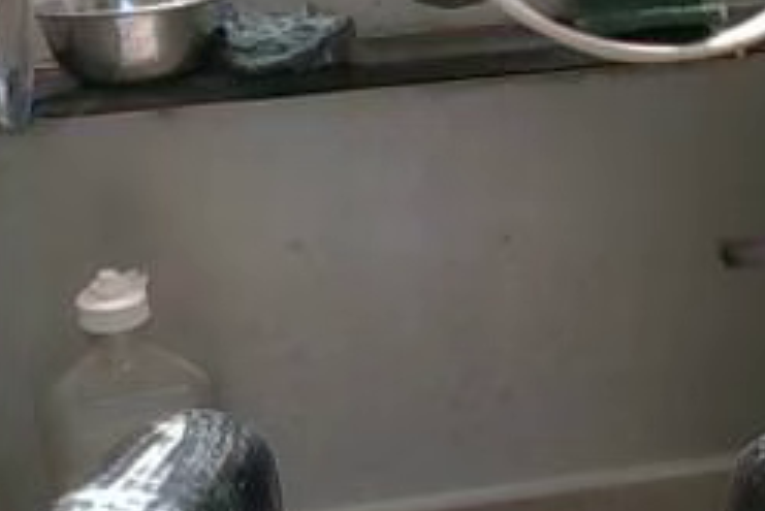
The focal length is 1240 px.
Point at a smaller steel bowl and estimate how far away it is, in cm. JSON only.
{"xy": [125, 35], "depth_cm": 52.6}
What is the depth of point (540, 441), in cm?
64.6
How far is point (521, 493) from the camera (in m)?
0.66
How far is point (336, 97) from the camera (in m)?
0.56
